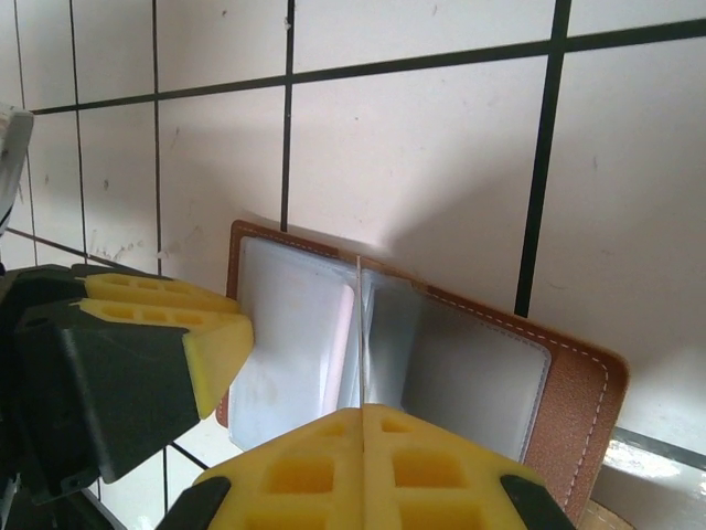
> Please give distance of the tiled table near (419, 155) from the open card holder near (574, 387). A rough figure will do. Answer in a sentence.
That's roughly 3in.
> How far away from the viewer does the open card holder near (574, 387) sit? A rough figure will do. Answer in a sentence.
It's about 5in away.
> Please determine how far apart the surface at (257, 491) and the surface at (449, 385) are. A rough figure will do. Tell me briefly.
About 3in apart.
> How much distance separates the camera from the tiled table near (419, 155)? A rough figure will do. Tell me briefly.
Maybe 6in.
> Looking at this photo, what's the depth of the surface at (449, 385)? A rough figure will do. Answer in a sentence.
I'd estimate 5in.
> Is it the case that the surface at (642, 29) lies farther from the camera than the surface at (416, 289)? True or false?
false
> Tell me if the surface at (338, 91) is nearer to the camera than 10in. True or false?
true
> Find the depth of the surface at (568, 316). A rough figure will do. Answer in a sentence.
I'd estimate 5in.
